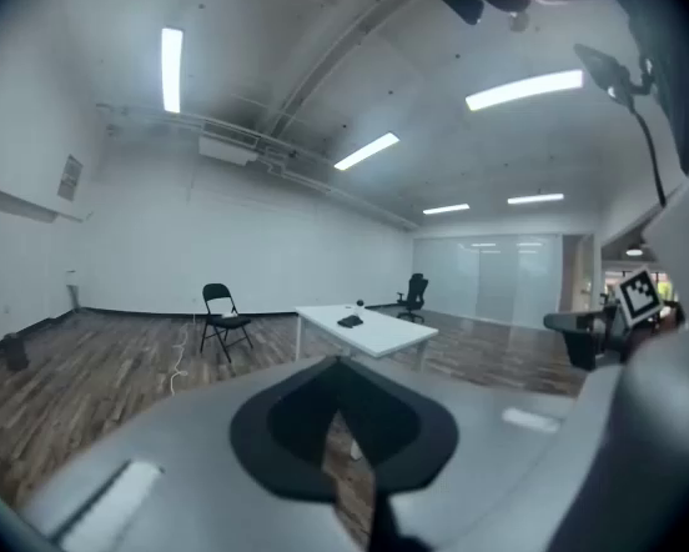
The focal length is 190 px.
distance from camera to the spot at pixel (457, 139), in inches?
107 in
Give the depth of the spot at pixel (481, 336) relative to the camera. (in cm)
310 cm
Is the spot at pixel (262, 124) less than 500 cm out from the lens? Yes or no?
yes
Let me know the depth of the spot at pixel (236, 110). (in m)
1.90 m
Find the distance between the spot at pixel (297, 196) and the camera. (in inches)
139 in
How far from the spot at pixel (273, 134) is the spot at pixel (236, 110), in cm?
83 cm
